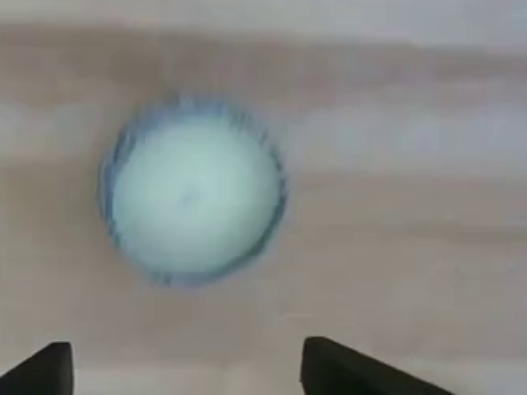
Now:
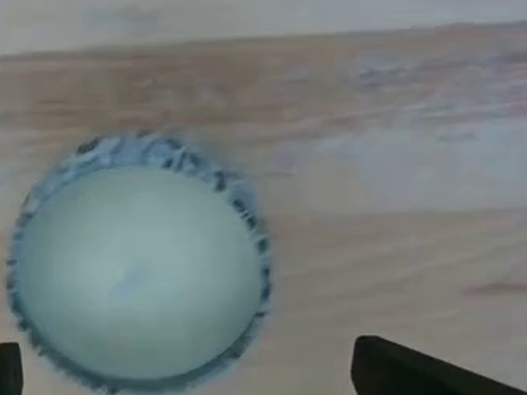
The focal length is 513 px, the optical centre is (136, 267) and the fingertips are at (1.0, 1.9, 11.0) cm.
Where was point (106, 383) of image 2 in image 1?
[162, 273]
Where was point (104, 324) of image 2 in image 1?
[164, 232]
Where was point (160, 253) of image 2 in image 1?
[212, 184]
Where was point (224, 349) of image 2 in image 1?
[245, 252]
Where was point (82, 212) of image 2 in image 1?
[165, 150]
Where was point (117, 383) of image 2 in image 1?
[169, 273]
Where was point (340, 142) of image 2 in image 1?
[335, 116]
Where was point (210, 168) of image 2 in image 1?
[257, 127]
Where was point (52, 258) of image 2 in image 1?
[135, 182]
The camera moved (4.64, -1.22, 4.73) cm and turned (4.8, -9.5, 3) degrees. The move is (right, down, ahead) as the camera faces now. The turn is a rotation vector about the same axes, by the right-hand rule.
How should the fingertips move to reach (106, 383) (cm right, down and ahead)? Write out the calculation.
Match in image 1: (162, 273)
Lens distortion: small
Corrected for the turn = (162, 273) rotated by (-4.8, 9.5, -3) degrees = (251, 313)
Shift in x = 251 - 106 = 145 px
Pixels from centre = 251 - 136 = 115 px
Depth = (focal length · move right - pixels from centre · move ahead) / shift = (513 · 4.64 - 115 · 4.73) / 145 = (2380.32 - 543.95) / 145 = 1836.37 / 145 = 12.7 cm
Right of the camera = (x - centre x) · depth / focal length = (106 - 136) · 12.7 / 513 = -0.7 cm
Down from the camera = (y - centre y) · depth / focal length = (383 - 267) · 12.7 / 513 = 2.9 cm
Offset = (right, down, depth) - fingertips = (-0.7, 2.9, 12.7) - (1.0, 1.9, 11.0) = (-1.7, 1.0, 1.7) cm
Would closing now pinch that exact spot? maybe
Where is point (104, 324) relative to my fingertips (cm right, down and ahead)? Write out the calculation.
Match in image 1: (164, 232)
Lens distortion: small
Corrected for the turn = (164, 232) rotated by (-4.8, 9.5, -3) degrees = (250, 271)
Shift in x = 250 - 104 = 146 px
Pixels from centre = 250 - 136 = 114 px
Depth = (focal length · move right - pixels from centre · move ahead) / shift = (513 · 4.64 - 114 · 4.73) / 146 = (2380.32 - 539.22) / 146 = 1841.1 / 146 = 12.6 cm
Right of the camera = (x - centre x) · depth / focal length = (104 - 136) · 12.6 / 513 = -0.8 cm
Down from the camera = (y - centre y) · depth / focal length = (324 - 267) · 12.6 / 513 = 1.4 cm
Offset = (right, down, depth) - fingertips = (-0.8, 1.4, 12.6) - (1.0, 1.9, 11.0) = (-1.8, -0.5, 1.6) cm
Would closing now pinch that exact spot? no
